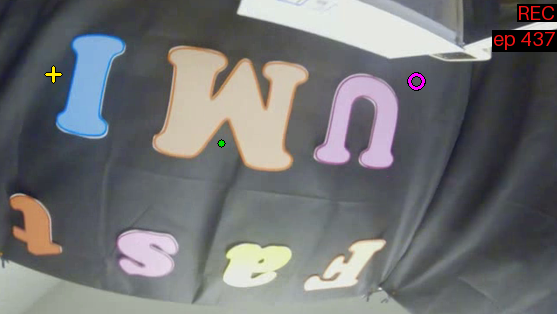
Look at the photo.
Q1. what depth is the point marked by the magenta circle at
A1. 792 mm

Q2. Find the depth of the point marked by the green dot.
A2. 703 mm

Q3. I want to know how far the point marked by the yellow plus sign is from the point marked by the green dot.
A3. 511 mm

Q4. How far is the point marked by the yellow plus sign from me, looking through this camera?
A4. 529 mm

